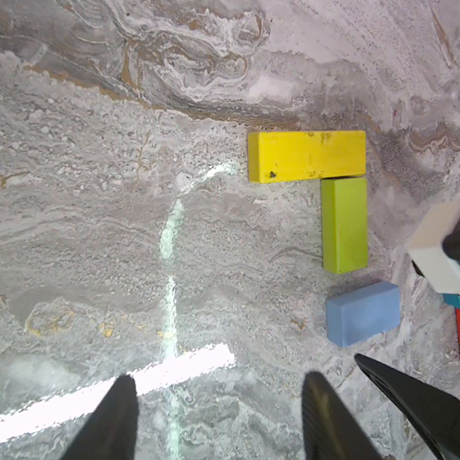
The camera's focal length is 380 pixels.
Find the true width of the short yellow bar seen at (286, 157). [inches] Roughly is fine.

1 inch

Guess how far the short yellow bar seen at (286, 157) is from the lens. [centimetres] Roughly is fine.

23 centimetres

